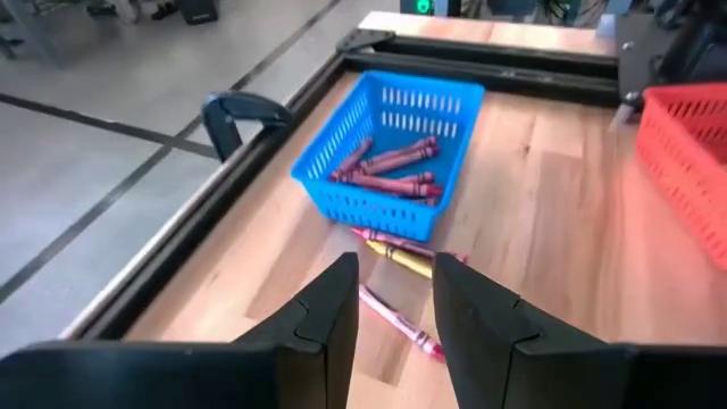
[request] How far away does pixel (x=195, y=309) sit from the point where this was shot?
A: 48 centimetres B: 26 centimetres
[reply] B: 26 centimetres
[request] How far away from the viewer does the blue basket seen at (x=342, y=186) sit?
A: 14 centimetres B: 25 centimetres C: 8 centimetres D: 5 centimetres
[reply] B: 25 centimetres
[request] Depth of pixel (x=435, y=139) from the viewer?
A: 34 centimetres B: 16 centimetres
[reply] A: 34 centimetres
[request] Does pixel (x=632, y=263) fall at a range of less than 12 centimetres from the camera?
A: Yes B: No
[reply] B: No
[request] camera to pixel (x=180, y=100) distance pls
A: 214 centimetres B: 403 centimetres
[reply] A: 214 centimetres
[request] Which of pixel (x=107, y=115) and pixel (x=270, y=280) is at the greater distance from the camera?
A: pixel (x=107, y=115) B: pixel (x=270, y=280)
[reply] A: pixel (x=107, y=115)
